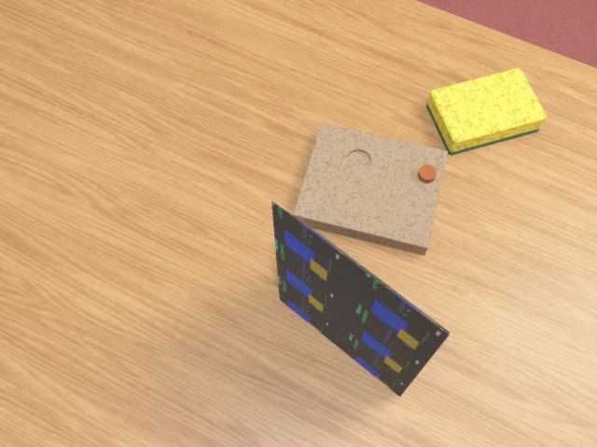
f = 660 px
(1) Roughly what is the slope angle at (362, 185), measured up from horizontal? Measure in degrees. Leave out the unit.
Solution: 0
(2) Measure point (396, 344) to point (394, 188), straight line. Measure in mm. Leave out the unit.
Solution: 209
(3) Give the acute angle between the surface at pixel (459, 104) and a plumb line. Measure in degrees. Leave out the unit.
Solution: 90
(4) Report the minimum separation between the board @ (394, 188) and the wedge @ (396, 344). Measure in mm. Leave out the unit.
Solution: 9
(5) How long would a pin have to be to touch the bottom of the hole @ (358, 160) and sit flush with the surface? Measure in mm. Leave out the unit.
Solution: 3
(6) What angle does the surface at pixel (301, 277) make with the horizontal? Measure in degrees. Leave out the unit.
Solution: 90
